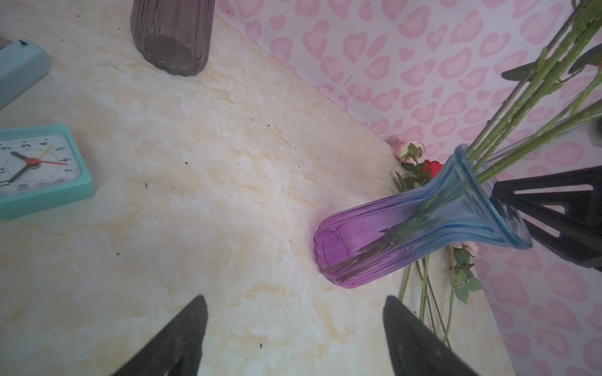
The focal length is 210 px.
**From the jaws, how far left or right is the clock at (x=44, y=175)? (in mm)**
202 mm left.

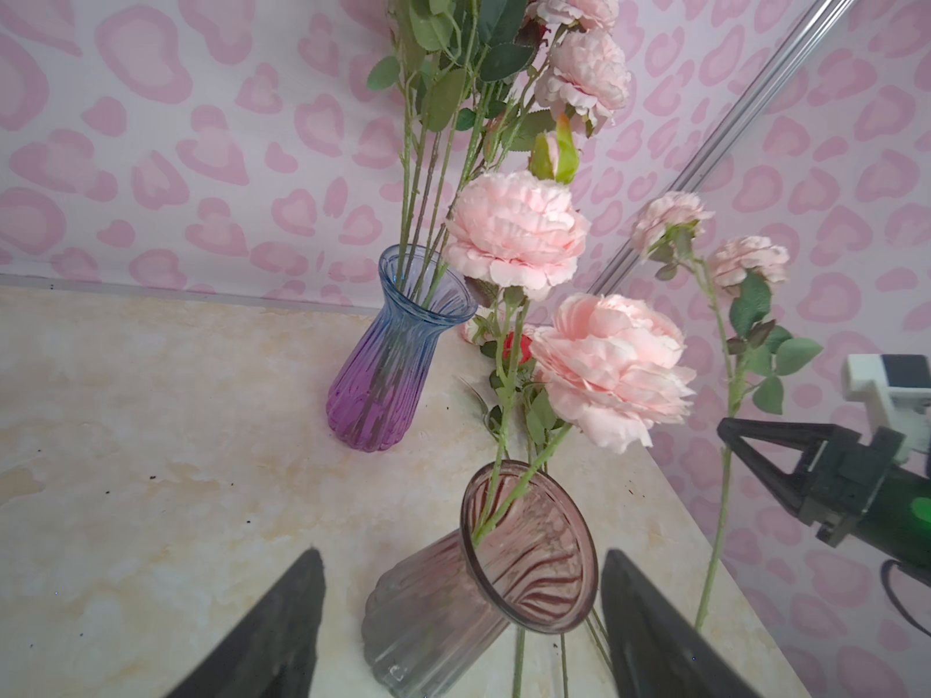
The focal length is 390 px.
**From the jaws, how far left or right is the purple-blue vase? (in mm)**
82 mm left.

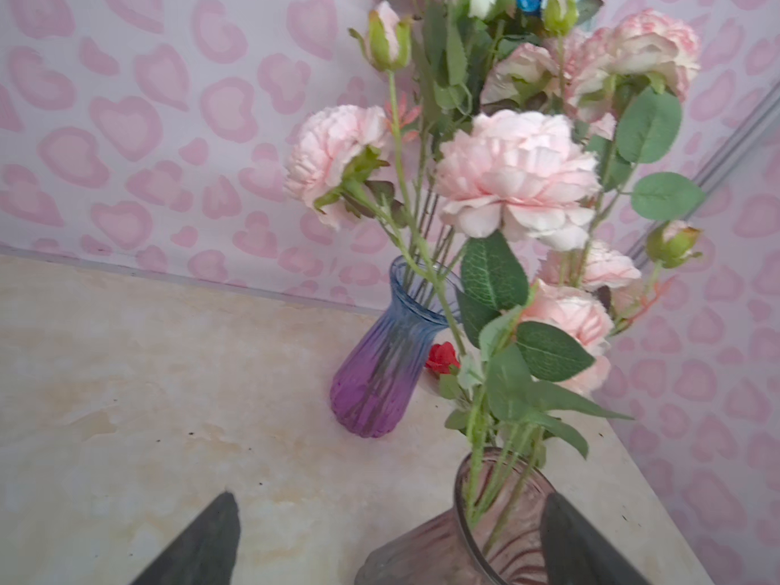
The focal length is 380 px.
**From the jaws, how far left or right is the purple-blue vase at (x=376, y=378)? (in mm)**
8 mm left.

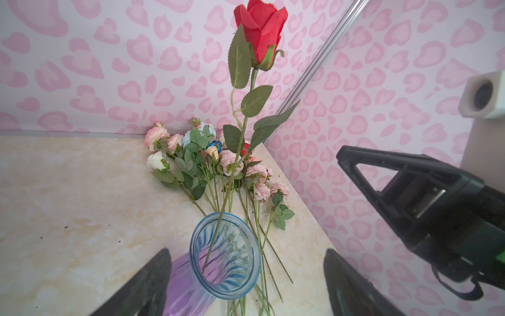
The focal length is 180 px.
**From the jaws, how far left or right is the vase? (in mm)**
21 mm left.

